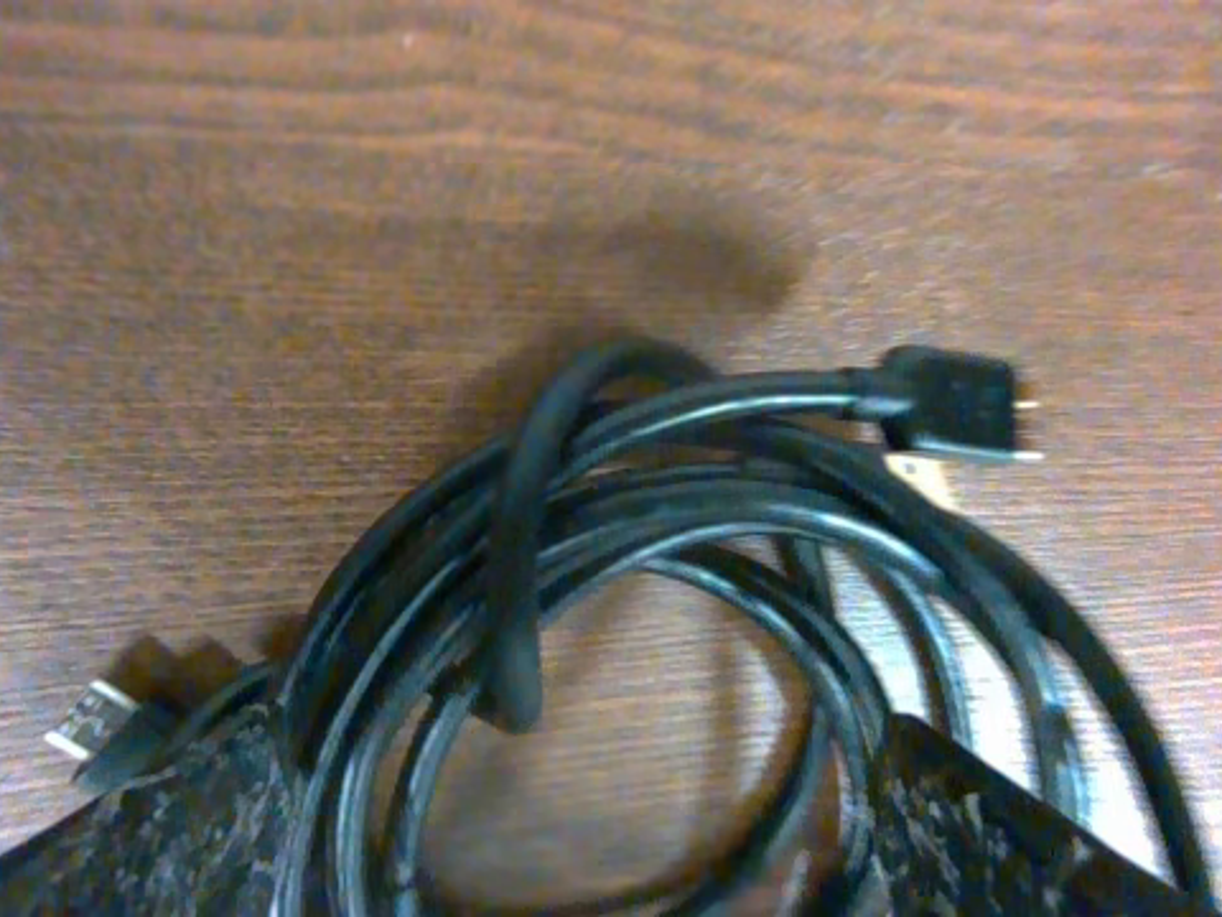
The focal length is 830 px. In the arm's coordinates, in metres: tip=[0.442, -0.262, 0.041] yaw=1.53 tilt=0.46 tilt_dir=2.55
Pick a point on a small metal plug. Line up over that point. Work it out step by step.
Small metal plug: at (90, 722)
Going straight down, the gripper lands at: (520, 632)
Offset right in the picture ≈ -0.068 m
Offset up in the picture ≈ -0.010 m
Picture right, in the arm's axes = (cos(yaw), sin(yaw)) = (cos(1.53), sin(1.53)) = (0.041, 0.999)
Picture up, in the arm's axes = (-sin(yaw), cos(yaw)) = (-0.999, 0.041)
Move = offset right × picture right + offset up × picture up = -0.068 × (0.041, 0.999) + (-0.010) × (-0.999, 0.041) = (0.007, -0.068) m
Target = tip + move = (0.442, -0.262) + (0.007, -0.068) = (0.449, -0.330) m
Distance to move = √(0.007² + (-0.068)²) = 0.068 m
Lined up before moving (within 0.02 m)? 0.068 ≥ 0.02, so no
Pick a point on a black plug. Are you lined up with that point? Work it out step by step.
Black plug: at (961, 406)
Going straight down, the gripper lands at: (520, 632)
Offset right in the picture ≈ 0.057 m
Offset up in the picture ≈ 0.040 m
Picture right, in the arm's axes = (cos(yaw), sin(yaw)) = (cos(1.53), sin(1.53)) = (0.041, 0.999)
Picture up, in the arm's axes = (-sin(yaw), cos(yaw)) = (-0.999, 0.041)
Move = offset right × picture right + offset up × picture up = 0.057 × (0.041, 0.999) + 0.040 × (-0.999, 0.041) = (-0.038, 0.059) m
Target = tip + move = (0.442, -0.262) + (-0.038, 0.059) = (0.404, -0.203) m
Distance to move = √((-0.038)² + 0.059²) = 0.070 m
Lined up (within 0.02 m)? 0.070 ≥ 0.02, so no
